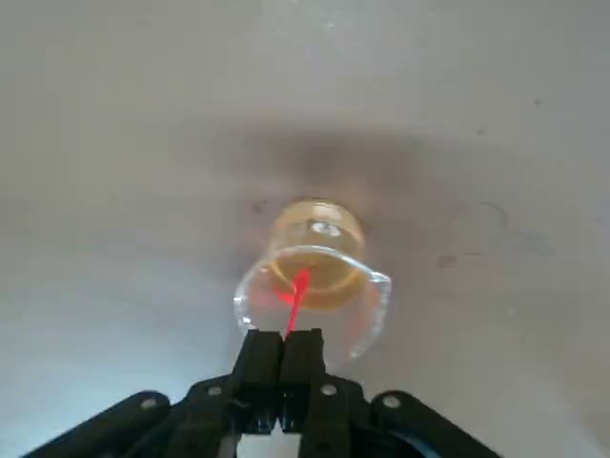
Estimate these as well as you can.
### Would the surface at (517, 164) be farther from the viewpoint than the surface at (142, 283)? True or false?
false

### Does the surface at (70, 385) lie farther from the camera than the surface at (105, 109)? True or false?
true

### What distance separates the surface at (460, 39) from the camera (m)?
The surface at (460, 39) sits about 0.224 m away.

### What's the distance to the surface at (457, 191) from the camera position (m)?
The camera is 0.260 m from the surface at (457, 191).

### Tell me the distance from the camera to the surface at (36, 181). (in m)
0.281 m, roughly.

